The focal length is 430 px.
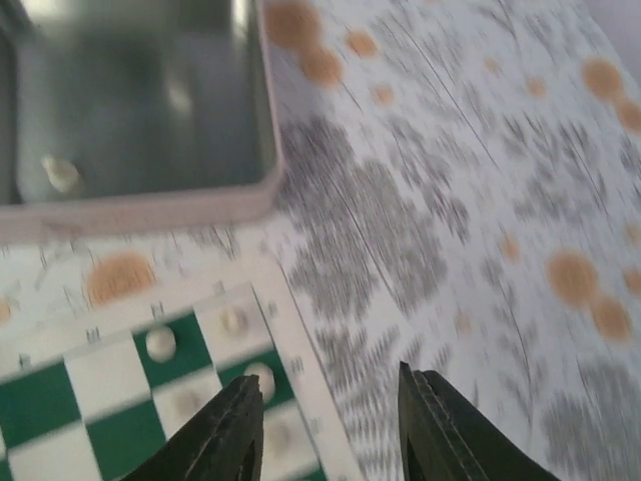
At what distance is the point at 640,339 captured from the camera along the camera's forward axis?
0.991ft

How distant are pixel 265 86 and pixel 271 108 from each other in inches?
0.73

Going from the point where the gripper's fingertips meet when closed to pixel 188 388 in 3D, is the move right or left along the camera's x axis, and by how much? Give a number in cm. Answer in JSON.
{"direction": "left", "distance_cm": 8.0}

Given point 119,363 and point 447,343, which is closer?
point 119,363

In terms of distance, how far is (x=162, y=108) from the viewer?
0.287 metres

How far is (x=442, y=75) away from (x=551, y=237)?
14.9cm

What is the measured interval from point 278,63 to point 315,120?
5.1 centimetres

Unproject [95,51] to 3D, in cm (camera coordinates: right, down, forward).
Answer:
(-14.9, -12.5, 28.8)

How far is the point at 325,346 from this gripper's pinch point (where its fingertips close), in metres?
0.175

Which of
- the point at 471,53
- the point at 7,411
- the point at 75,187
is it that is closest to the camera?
the point at 7,411

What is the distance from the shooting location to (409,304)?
28.2 cm

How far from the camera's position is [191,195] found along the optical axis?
21.8cm

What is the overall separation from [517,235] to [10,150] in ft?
1.107

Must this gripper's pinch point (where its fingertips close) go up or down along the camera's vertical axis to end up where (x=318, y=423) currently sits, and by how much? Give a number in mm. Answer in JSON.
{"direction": "down", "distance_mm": 74}

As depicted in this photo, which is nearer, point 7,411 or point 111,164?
point 7,411

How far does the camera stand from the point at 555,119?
339mm

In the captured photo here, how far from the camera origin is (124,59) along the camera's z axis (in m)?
0.291

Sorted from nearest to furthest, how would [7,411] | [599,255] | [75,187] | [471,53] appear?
[7,411]
[75,187]
[599,255]
[471,53]

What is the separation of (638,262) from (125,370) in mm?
365

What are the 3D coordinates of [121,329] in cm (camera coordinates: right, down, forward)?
(-11.5, 5.1, 25.1)

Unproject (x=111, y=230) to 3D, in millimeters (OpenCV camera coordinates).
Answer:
(-121, -5, 251)

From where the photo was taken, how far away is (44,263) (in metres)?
0.255

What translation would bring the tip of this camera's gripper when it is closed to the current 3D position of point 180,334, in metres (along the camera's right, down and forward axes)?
(-0.087, 0.021, 0.160)

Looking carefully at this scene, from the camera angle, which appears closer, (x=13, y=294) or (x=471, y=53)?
(x=13, y=294)

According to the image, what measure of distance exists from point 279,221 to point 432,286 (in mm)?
110

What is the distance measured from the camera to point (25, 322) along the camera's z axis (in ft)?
0.804

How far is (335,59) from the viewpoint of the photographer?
0.321m
